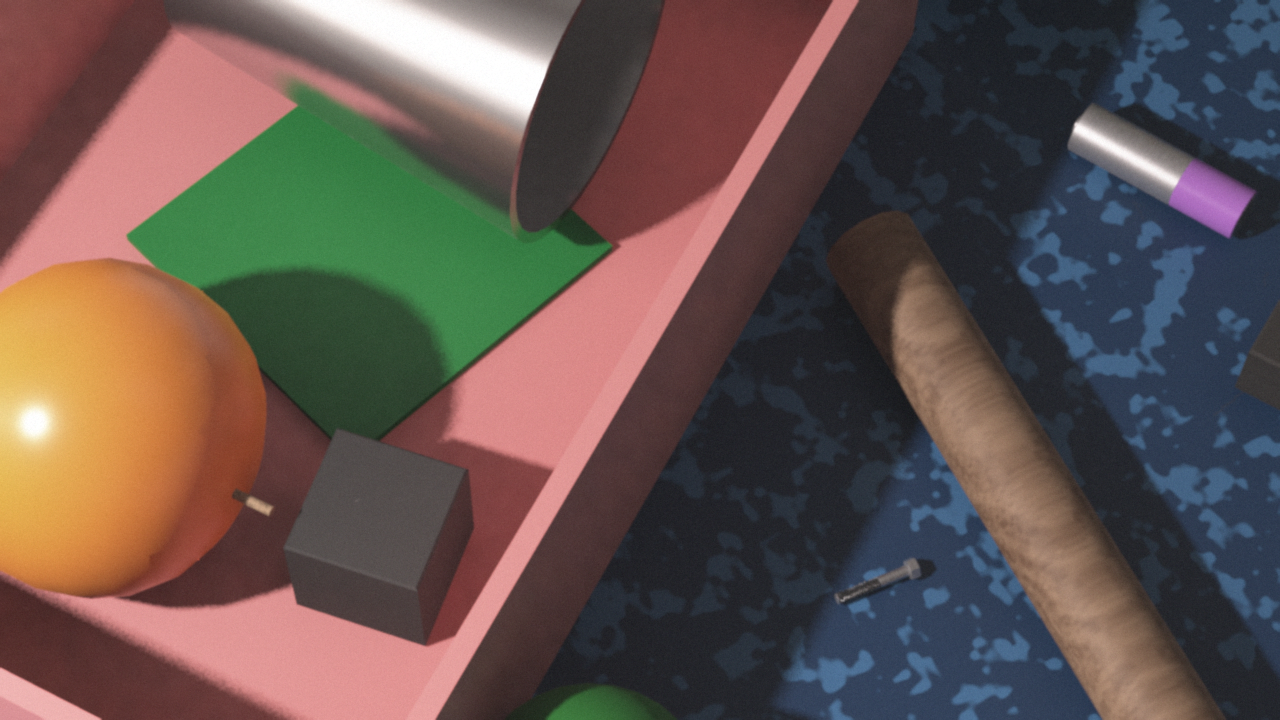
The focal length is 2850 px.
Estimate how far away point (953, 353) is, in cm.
71.0
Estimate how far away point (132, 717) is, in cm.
68.6
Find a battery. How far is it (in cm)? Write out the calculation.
Pixel: (1162, 170)
Opposite edges: (1075, 122), (1246, 216)
Size in the image = √((1246 - 1075)² + (216 - 122)²) = 195 px
Physical size ≈ 5.1 cm
Depth = focal length × physical size / size in the image = 2850 × 5.1 / 195 = 74.5 cm
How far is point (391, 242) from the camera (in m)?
0.747
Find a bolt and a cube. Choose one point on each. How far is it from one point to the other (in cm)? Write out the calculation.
Bolt: at (881, 581), depth ≈ 70.4 cm
Cube: at (380, 536), depth ≈ 67.2 cm
Difference across the image ≈ 12.2 cm
Depth difference = 70.4 - 67.2 = 3.2 cm
Straight-line distance = √(difference across the image² + depth difference²) = √(12.2² + 3.2²) = 12.6 cm
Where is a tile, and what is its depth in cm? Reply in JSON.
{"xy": [355, 272], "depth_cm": 74.3}
